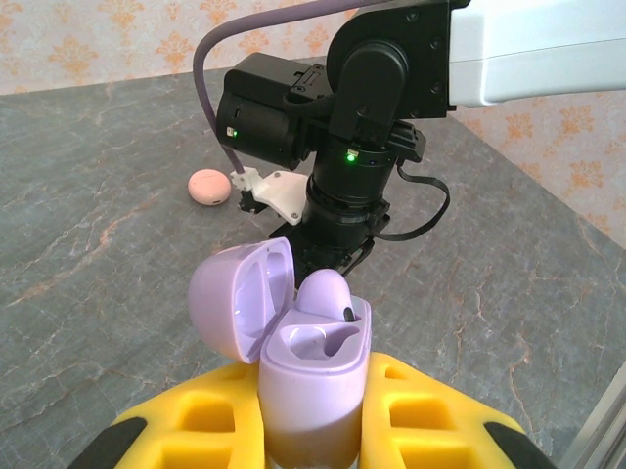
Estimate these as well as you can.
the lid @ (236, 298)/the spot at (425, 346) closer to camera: The lid @ (236, 298)
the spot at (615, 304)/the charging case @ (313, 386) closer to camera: The charging case @ (313, 386)
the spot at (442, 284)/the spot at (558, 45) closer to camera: The spot at (558, 45)
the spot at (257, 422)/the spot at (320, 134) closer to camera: The spot at (257, 422)
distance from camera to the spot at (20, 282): 344 millimeters
